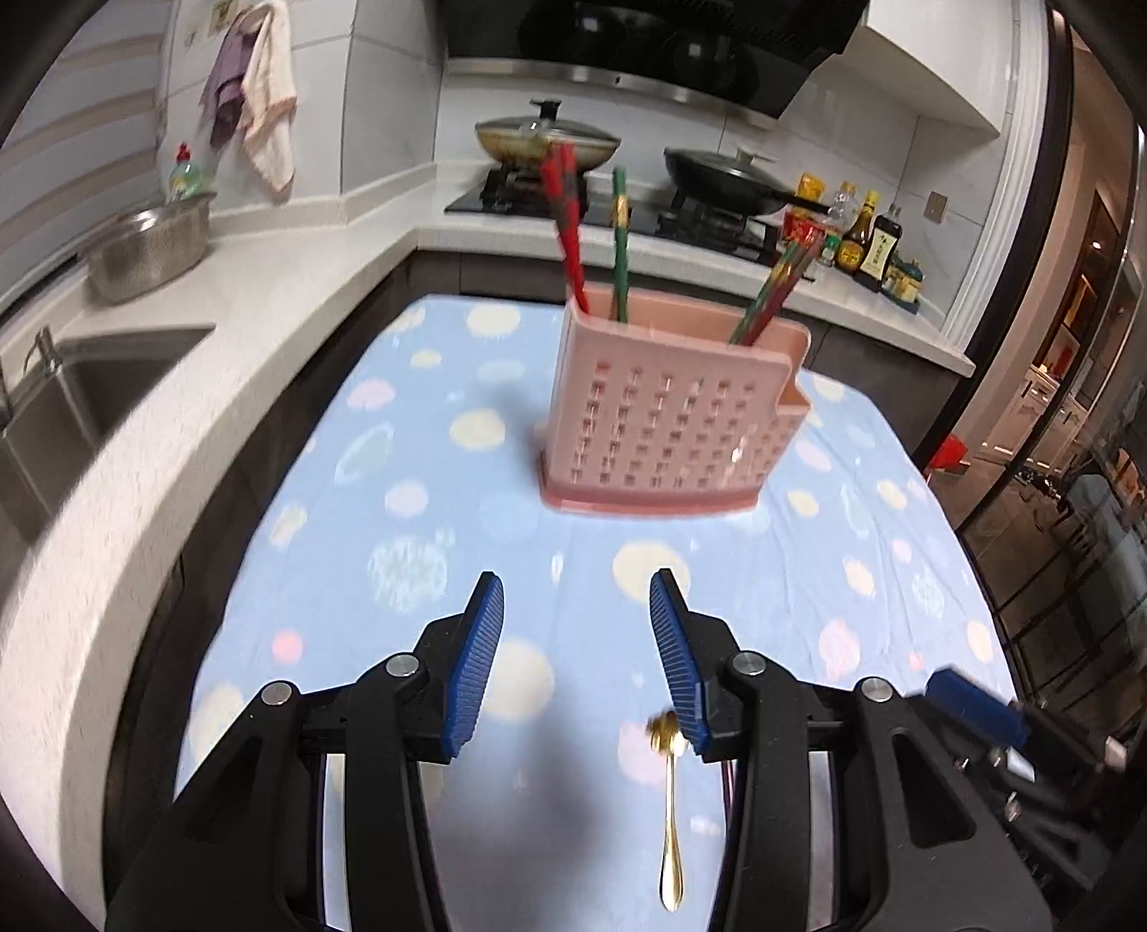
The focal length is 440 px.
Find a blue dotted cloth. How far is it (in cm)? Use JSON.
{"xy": [412, 490], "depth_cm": 30.0}
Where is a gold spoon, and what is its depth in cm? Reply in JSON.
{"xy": [663, 733], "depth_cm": 20.7}
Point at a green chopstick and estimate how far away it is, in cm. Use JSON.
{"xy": [623, 241], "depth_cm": 24.6}
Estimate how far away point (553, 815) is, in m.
0.17
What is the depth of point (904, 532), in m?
0.36
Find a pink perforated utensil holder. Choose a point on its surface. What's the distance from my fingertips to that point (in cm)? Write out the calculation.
Where the fingertips would meet: at (573, 580), depth: about 13.1 cm
Pink perforated utensil holder: at (667, 419), depth: about 26.5 cm
Ahead = object depth - fingertip depth = 26.5 - 13.1 = 13.4 cm
Right of the fingertips: about 5.7 cm
Down from the fingertips: about -6.3 cm
Total distance = sqrt(ahead^2 + right^2 + down^2) = sqrt(13.4^2 + 5.7^2 + (-6.3)^2) = 15.9 cm
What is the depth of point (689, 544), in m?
0.31
